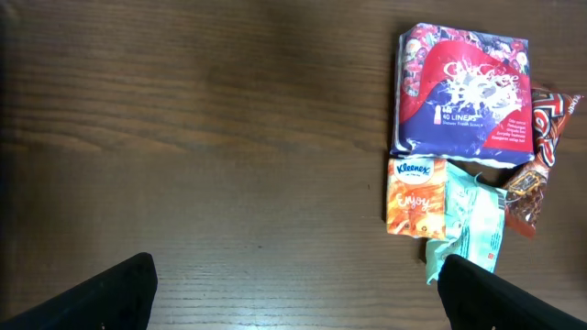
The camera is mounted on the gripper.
1. Could you tell me the side and height adjustment to line the gripper up with the purple liner pack? (Unit: centimetres) Answer in JSON. Positive means right and up.
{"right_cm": 15.0, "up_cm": 1.2}
2. Along the tool's pointing axis, how far past the tip is the purple liner pack? (Unit: centimetres) Answer in JSON.
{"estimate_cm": 19.5}
3. In the direction the gripper is pointing, how far off is the teal packet? (Unit: centimetres) Answer in JSON.
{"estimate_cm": 17.1}
4. In order to align with the teal packet, should the arm translate left or right? Answer in JSON.
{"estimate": "right"}
